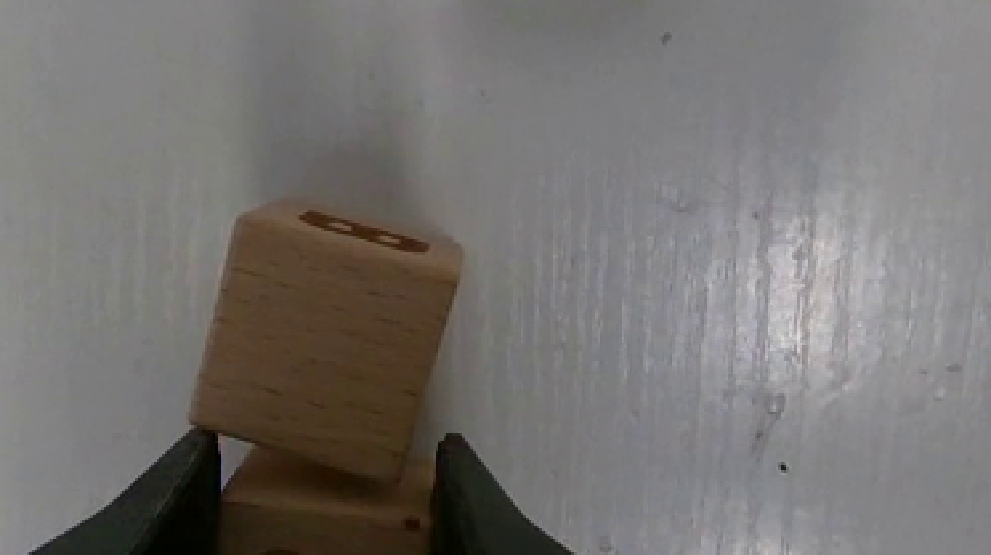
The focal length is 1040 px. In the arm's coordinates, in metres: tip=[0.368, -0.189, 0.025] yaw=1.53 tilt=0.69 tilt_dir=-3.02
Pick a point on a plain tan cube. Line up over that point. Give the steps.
Plain tan cube: at (333, 301)
Where the gripper would land: (326, 456)
Offset right in the image ~ 0.002 m
Offset up in the image ~ 0.024 m
Image right, in the arm's axes = (cos(yaw), sin(yaw)) = (cos(1.53), sin(1.53)) = (0.041, 0.999)
Image up, in the arm's axes = (-sin(yaw), cos(yaw)) = (-0.999, 0.041)
Move = offset right * image right + offset up * image up = 0.002 * (0.041, 0.999) + 0.024 * (-0.999, 0.041) = (-0.024, 0.003) m
Goal = tip + move = (0.368, -0.189) + (-0.024, 0.003) = (0.344, -0.186) m
Distance to move = sqrt((-0.024)**2 + 0.003**2) = 0.024 m
Lined up to begin with (within 0.02 m)? 0.024 >= 0.02, so no
